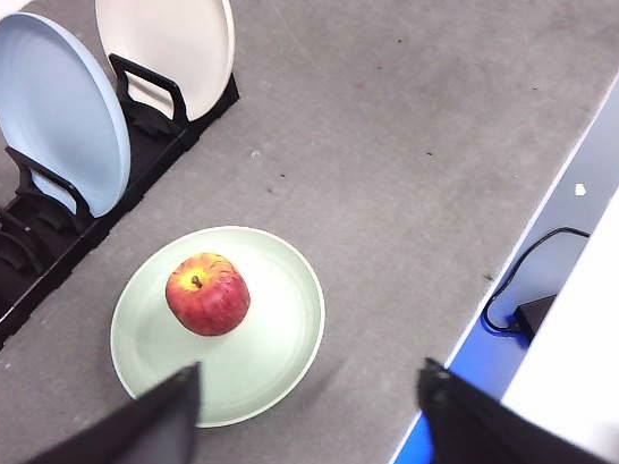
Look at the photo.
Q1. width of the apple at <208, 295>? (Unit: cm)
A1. approximately 7 cm

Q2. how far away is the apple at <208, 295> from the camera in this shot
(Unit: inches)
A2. approximately 18 in

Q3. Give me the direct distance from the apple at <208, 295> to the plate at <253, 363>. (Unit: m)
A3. approximately 0.08 m

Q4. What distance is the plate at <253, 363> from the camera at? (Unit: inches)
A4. approximately 19 in

